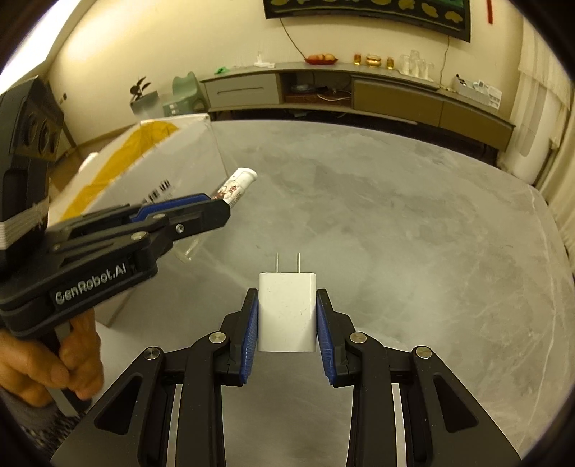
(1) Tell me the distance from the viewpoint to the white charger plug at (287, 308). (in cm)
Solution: Roughly 10.7 centimeters from the viewpoint.
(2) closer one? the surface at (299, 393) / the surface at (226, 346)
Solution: The surface at (226, 346) is in front.
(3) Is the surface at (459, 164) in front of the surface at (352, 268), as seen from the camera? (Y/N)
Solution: N
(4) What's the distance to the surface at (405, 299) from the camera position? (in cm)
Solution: The surface at (405, 299) sits about 19.9 centimeters away.
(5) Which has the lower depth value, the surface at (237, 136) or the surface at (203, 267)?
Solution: the surface at (203, 267)
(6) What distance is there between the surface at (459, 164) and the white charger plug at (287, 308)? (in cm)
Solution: Estimated: 46.4 centimeters.
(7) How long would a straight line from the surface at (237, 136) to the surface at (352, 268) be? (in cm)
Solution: About 39.5 centimeters.
